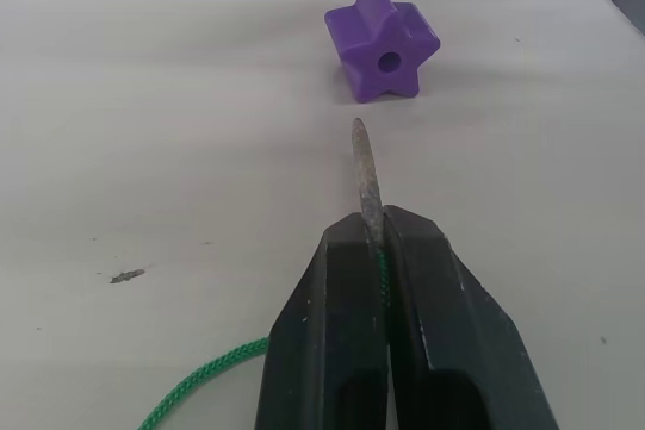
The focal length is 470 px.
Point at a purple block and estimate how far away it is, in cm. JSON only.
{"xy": [380, 39], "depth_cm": 14.4}
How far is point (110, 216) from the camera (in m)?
0.125
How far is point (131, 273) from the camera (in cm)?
11.1
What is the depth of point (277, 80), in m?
0.176
